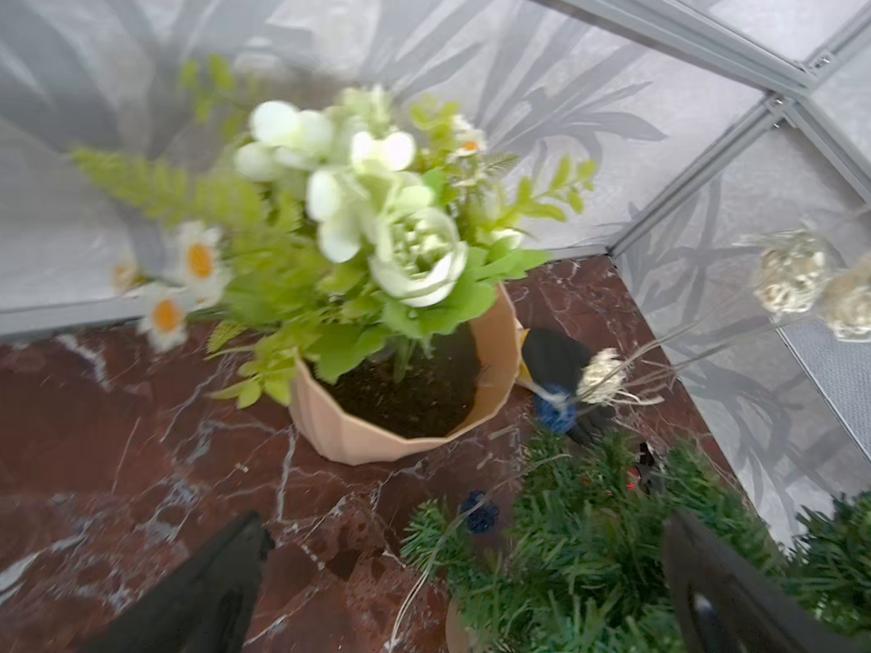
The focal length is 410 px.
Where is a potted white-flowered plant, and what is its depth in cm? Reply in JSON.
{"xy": [346, 233], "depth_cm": 19.1}
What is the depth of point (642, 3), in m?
0.341
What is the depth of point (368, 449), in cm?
31.6
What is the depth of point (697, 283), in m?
0.789
